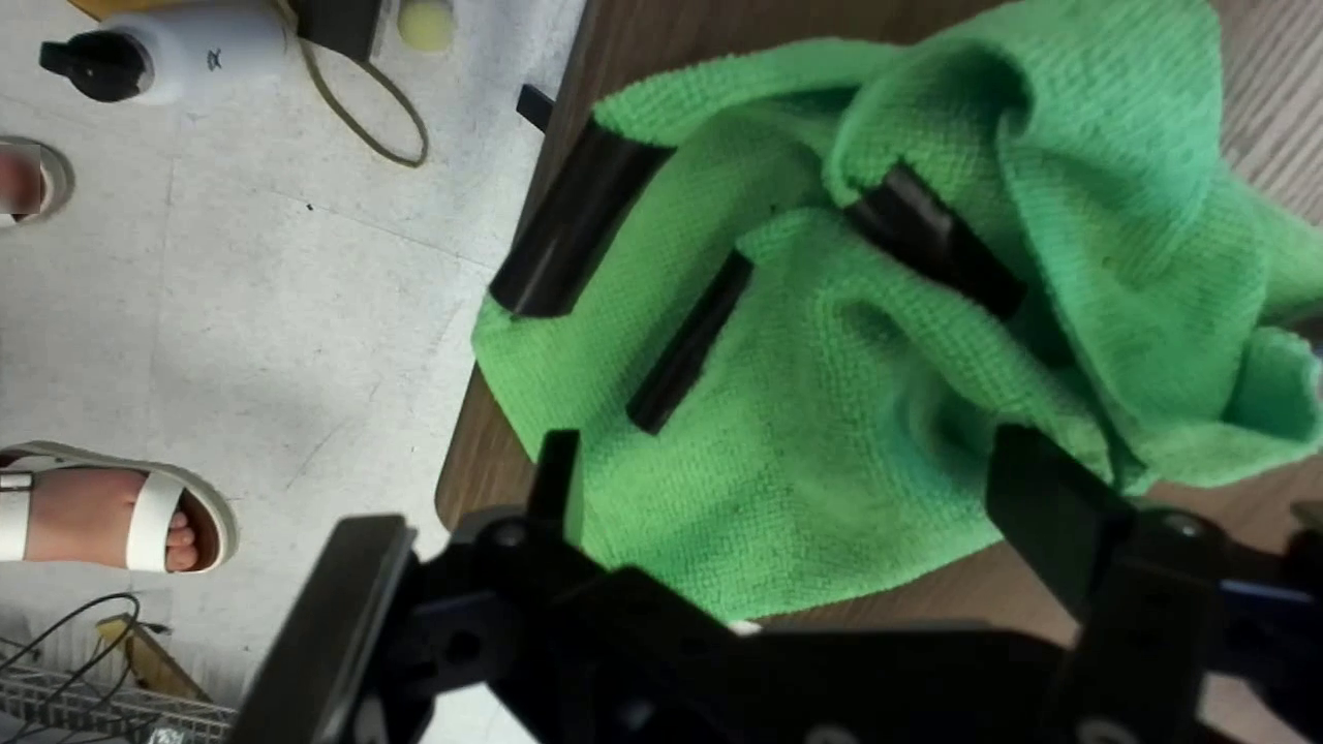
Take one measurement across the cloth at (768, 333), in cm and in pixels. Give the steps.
True span ≈ 16.7 cm
Edge pixels: (506, 415), (1248, 184)
Apparent span = √((1248 − 506)² + (415 − 184)²) = 777 px
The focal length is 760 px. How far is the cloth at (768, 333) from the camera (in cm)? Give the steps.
Depth = focal length × true span ÷ apparent span = 760 × 16.7 ÷ 777 = 16.3 cm
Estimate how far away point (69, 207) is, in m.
0.894
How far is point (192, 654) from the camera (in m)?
1.269
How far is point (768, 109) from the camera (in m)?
0.145
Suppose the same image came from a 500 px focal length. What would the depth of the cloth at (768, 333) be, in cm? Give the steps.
Depth = focal length × true span ÷ apparent span = 500 × 16.7 ÷ 777 = 10.7 cm
